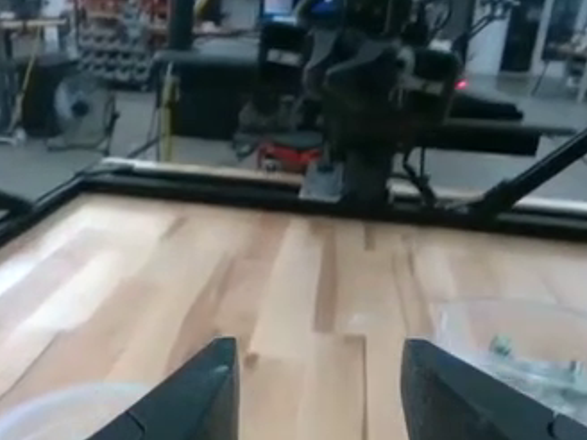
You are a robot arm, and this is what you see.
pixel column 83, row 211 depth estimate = 79.1 cm
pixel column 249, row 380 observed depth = 45.1 cm
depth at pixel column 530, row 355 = 51.9 cm
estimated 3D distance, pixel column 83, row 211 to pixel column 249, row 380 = 44.6 cm
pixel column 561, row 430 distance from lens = 7.0 cm
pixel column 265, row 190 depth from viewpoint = 85.0 cm
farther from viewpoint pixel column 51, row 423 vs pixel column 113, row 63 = pixel column 113, row 63
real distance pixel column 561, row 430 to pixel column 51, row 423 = 38.7 cm
